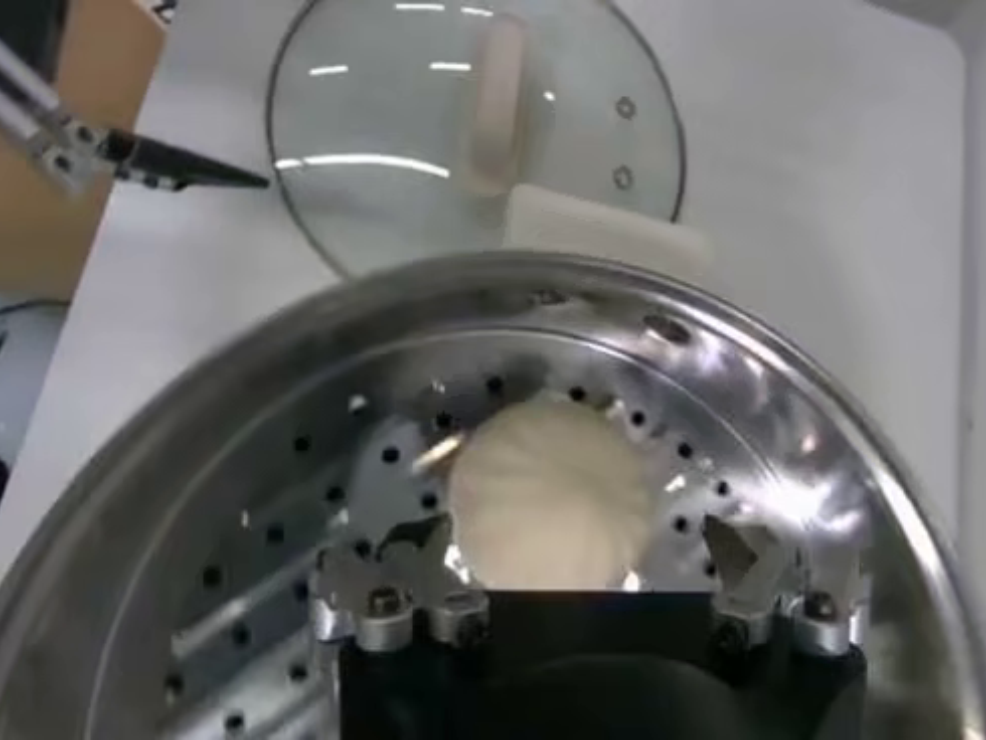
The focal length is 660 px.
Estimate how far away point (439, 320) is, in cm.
21.6
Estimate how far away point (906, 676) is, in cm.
21.8
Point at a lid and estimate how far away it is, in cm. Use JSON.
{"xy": [441, 101], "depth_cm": 44.3}
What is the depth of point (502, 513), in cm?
21.8
